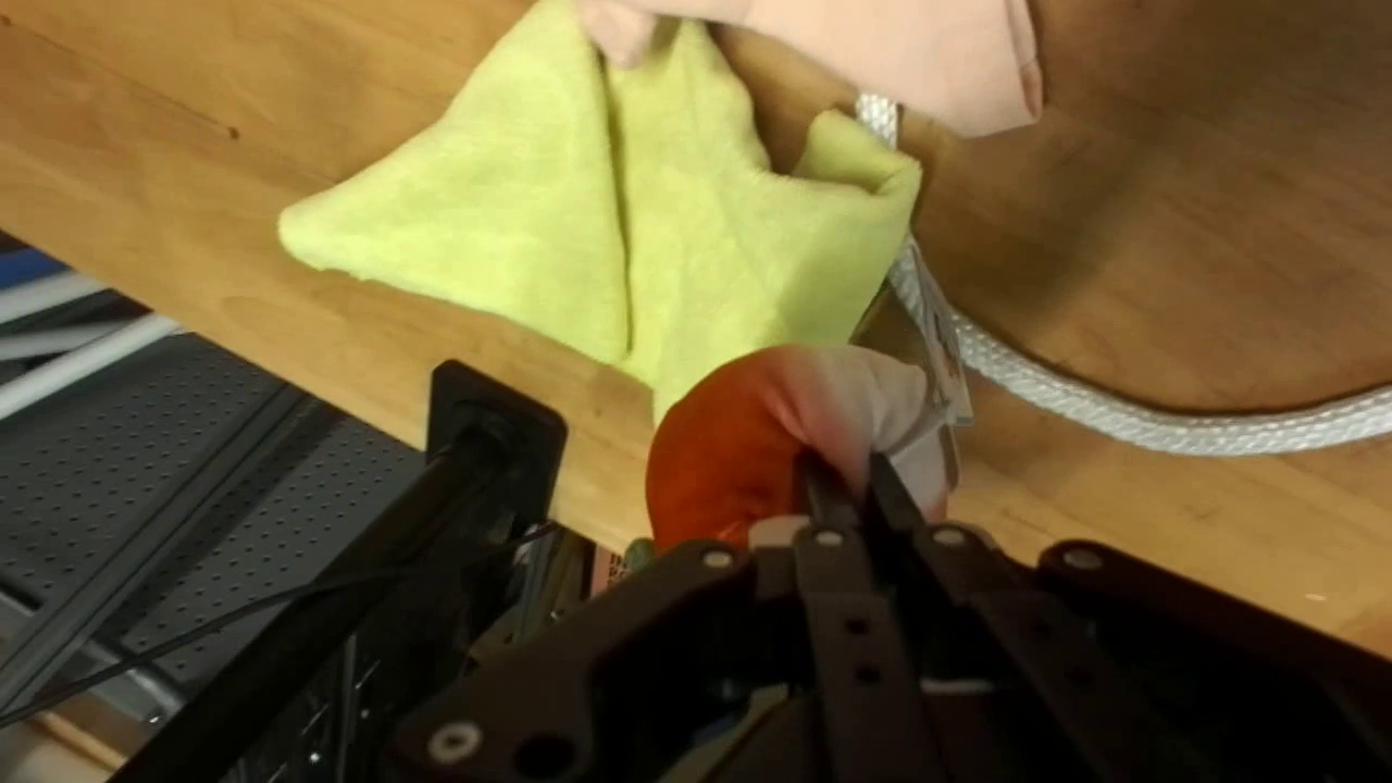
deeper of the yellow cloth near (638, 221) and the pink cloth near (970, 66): the yellow cloth
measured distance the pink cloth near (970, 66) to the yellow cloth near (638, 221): 5.3 inches
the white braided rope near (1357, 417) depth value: 10.1 inches
